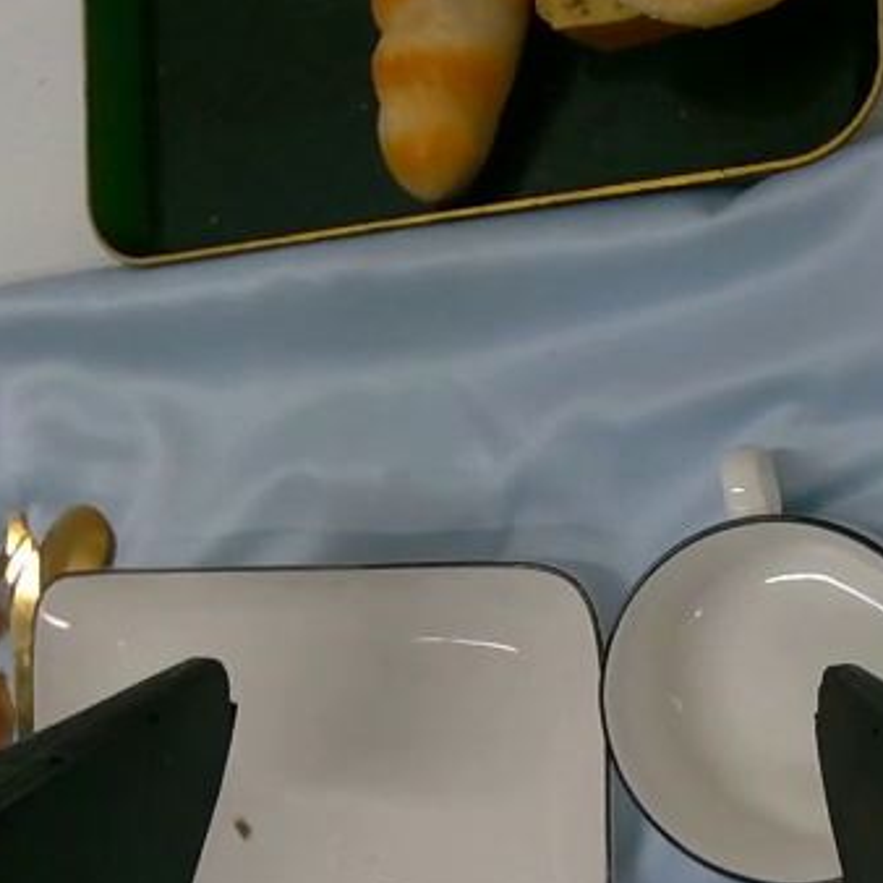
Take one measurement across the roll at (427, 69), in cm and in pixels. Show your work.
Physical size ≈ 5.0 cm
Endpoints: (372, 69), (515, 69)
Size in the image = 515 - 372 = 143 px
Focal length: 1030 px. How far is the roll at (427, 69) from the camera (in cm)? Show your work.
Depth = focal length * physical size / size in the image = 1030 * 5.0 / 143 = 36.0 cm
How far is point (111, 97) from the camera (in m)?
0.42
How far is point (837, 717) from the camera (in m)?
0.14
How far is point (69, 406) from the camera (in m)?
0.44
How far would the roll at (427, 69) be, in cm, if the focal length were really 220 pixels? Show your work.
Depth = focal length * physical size / size in the image = 220 * 5.0 / 143 = 7.7 cm
